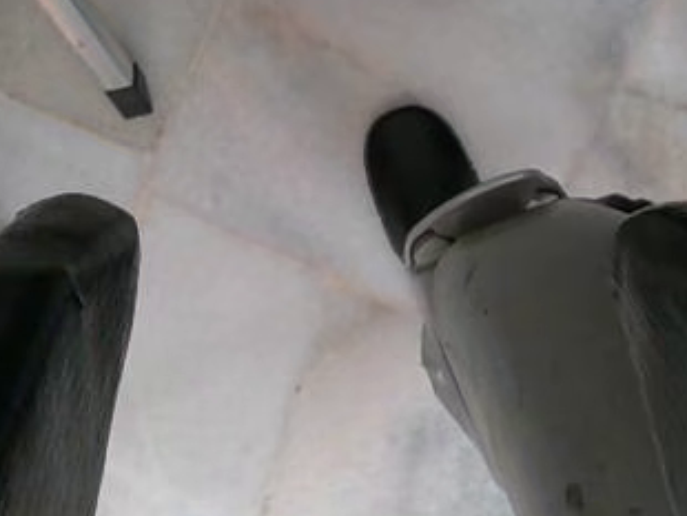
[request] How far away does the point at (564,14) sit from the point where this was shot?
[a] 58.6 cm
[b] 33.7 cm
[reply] [a]
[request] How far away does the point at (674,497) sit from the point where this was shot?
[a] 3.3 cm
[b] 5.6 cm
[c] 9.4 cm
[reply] [c]
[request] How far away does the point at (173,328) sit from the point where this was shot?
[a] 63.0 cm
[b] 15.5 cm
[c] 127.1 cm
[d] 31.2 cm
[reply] [a]
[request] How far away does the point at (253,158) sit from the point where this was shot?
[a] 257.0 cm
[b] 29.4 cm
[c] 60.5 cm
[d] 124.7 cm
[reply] [c]
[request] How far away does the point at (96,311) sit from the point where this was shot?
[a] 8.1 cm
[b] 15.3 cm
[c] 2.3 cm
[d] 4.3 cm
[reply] [a]
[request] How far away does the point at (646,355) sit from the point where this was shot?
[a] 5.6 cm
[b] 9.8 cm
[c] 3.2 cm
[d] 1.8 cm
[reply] [b]
